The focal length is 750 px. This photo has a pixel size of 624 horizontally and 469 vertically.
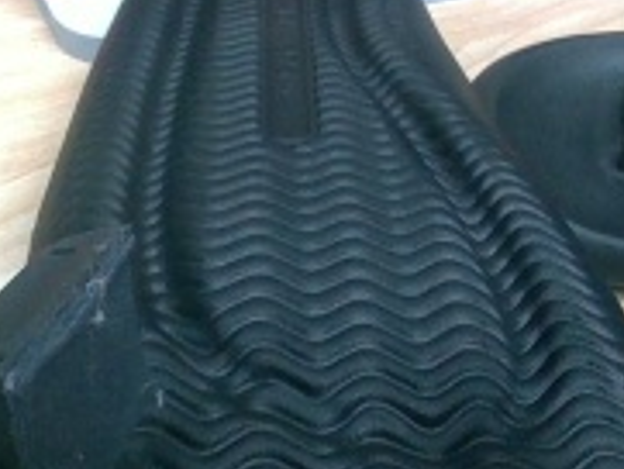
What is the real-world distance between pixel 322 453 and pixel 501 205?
73mm

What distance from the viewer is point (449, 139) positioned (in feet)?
0.609

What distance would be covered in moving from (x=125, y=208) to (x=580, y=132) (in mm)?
162

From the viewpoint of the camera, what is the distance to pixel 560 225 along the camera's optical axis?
6.55 inches

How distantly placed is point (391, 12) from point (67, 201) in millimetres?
122

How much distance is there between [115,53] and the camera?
0.691ft

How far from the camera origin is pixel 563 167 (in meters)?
0.240

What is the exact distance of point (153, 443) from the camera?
11.1 centimetres

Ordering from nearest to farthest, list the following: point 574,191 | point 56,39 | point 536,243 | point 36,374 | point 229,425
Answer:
1. point 36,374
2. point 229,425
3. point 536,243
4. point 574,191
5. point 56,39

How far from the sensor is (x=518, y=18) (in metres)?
0.321

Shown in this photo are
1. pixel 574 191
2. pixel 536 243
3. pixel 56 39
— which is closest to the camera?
pixel 536 243

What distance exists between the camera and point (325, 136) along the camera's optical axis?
185 mm

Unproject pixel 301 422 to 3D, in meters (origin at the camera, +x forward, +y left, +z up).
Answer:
(0.130, 0.002, -0.033)

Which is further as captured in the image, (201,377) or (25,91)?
(25,91)

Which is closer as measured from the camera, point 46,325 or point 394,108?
point 46,325

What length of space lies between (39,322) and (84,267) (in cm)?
1.4

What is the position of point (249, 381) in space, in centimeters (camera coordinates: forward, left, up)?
(13.5, 1.1, -2.7)

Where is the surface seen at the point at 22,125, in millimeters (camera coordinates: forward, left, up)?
(246, 94, 35)

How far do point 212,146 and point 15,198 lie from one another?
0.082 metres

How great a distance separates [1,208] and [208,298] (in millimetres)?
108

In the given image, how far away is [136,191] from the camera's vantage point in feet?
0.550

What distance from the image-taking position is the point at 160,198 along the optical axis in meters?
0.168
